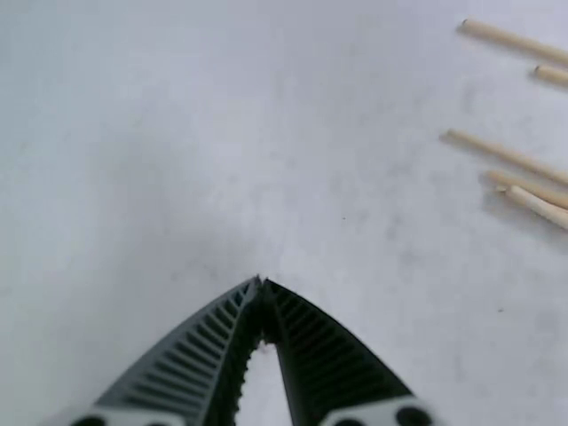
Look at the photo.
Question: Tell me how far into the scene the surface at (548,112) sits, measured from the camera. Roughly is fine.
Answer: It's roughly 0.17 meters from the lens.

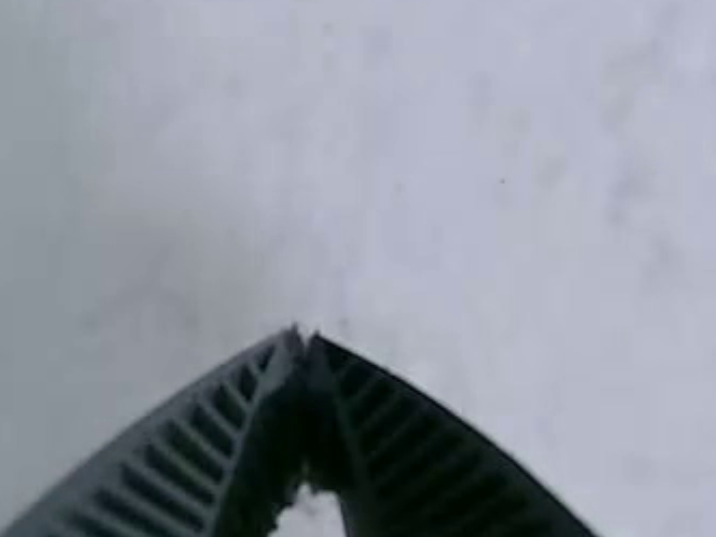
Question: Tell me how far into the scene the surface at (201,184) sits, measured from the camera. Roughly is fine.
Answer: It's roughly 0.18 meters from the lens.

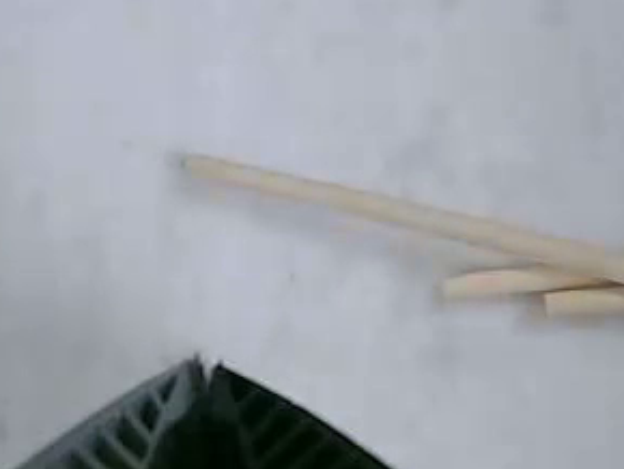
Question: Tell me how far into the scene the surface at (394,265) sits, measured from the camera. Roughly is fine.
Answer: It's roughly 0.19 meters from the lens.

